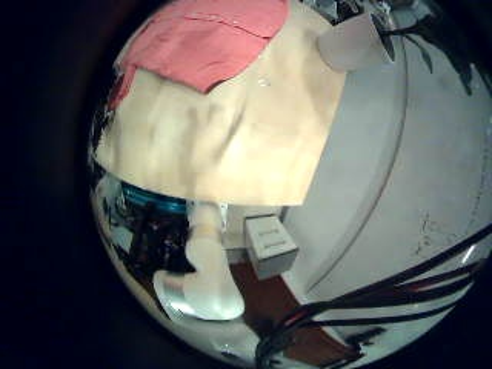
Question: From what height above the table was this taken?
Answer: 31 cm

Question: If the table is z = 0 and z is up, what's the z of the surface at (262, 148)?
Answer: 0 cm

